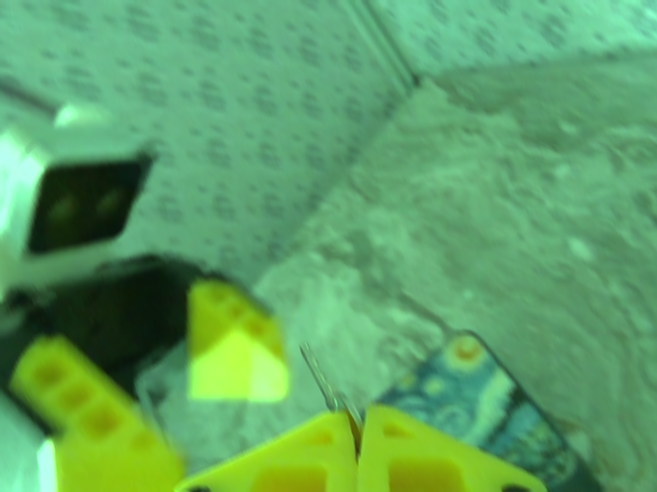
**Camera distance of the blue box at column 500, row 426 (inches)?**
11.6

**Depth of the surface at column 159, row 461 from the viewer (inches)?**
5.5

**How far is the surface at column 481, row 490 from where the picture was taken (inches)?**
2.4

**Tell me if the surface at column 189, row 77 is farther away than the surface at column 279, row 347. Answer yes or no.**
yes

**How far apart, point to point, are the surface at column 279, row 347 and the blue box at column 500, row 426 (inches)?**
7.0

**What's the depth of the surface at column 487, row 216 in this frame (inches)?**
20.7

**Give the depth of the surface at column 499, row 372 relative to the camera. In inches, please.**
12.5

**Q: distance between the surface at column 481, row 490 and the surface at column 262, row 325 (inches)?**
6.3

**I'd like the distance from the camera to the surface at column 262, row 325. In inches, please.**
8.3

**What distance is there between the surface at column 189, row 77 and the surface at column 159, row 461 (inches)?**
26.3

